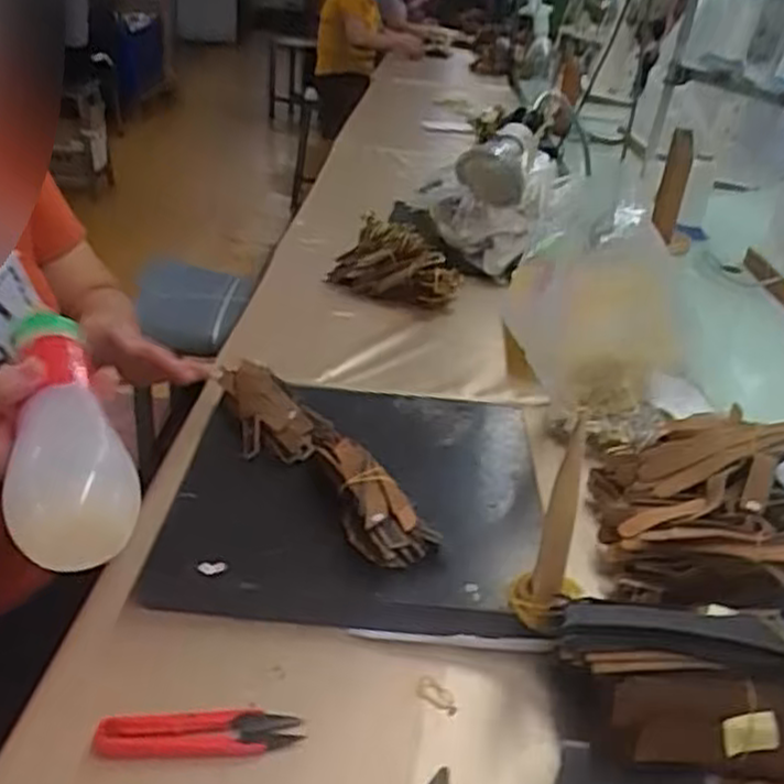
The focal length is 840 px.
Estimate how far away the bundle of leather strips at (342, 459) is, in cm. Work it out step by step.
Endpoints: (218, 376), (428, 553)
Actual span ≈ 23.4 cm
Apparent span = sqrt((428 - 218)^2 + (553 - 376)^2) = 275 px
Depth = focal length * actual span / apparent span = 840 * 23.4 / 275 = 71.5 cm
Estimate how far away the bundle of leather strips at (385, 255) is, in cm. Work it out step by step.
Endpoints: (337, 257), (453, 301)
Actual span ≈ 16.6 cm
Apparent span = sqrt((453 - 337)^2 + (301 - 257)^2) = 124 px
Depth = focal length * actual span / apparent span = 840 * 16.6 / 124 = 112.5 cm
